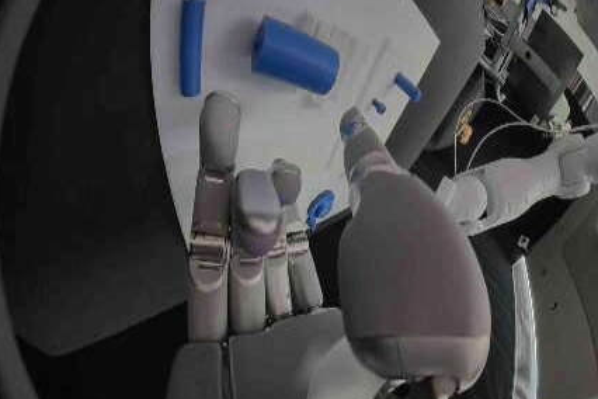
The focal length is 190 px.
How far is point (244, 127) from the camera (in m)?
0.15
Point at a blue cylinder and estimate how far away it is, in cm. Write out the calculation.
Pixel: (287, 54)
Endpoints: (287, 80), (304, 34)
Size in the image = √((304 − 287)² + (80 − 34)²) = 49 px
Physical size ≈ 2.8 cm
Distance = focal length × physical size / size in the image = 190 × 2.8 / 49 = 10.9 cm
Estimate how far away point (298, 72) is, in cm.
11.2
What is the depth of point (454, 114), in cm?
122.6
